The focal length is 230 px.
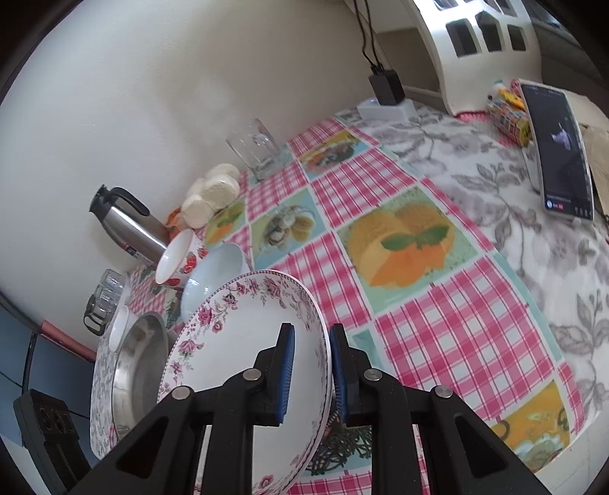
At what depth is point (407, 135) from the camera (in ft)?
1.010

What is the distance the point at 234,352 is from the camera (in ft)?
0.611

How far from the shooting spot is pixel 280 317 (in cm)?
16.7

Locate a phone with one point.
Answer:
(560, 149)

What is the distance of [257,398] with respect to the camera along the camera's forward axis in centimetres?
7.0

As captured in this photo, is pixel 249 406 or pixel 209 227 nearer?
pixel 249 406

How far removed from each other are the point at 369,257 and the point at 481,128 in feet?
0.956

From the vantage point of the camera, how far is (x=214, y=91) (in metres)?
0.415

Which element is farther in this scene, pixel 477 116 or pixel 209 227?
pixel 209 227

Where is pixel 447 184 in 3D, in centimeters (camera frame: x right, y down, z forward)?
(16.0, -9.7, 22.5)

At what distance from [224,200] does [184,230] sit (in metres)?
0.123

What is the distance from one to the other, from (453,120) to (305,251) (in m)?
0.332

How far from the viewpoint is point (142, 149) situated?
0.457 metres

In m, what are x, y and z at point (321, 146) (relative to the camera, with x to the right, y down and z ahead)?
(0.024, -0.238, 0.412)

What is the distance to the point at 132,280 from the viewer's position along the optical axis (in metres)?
0.650

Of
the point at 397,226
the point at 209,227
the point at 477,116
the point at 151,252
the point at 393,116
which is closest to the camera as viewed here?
the point at 397,226

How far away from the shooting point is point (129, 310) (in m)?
0.374

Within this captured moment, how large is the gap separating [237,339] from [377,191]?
232 mm
